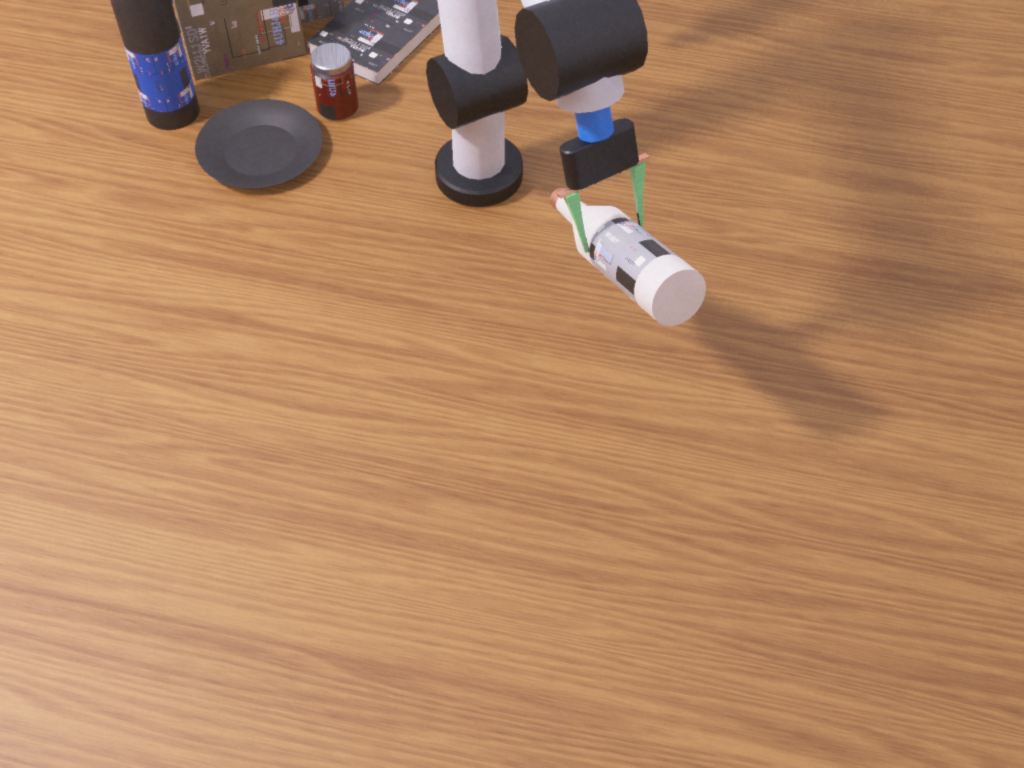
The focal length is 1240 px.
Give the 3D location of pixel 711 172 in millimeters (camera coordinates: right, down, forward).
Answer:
(319, -338, 1984)

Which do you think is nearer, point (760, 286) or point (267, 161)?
point (760, 286)

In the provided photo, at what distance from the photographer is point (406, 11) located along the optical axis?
2.170m

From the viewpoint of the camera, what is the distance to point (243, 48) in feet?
6.849

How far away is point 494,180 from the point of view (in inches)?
75.70

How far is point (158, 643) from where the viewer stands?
151.2 centimetres

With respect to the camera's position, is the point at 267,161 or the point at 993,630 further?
the point at 267,161

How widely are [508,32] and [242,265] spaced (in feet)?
2.210

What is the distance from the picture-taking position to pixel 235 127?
6.655ft

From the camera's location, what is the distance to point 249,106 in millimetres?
2043

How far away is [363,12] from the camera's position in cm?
216.8

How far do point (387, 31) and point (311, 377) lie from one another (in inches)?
28.34

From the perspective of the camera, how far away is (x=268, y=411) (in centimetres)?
171.2

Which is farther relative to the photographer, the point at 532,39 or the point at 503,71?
the point at 503,71

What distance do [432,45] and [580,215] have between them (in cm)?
76.7

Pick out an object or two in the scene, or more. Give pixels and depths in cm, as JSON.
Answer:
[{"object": "bottle", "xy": [638, 263], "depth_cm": 149.2}]

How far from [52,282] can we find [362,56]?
2.111ft

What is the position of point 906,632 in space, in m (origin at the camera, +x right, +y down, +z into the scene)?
(0.485, 0.306, 1.525)
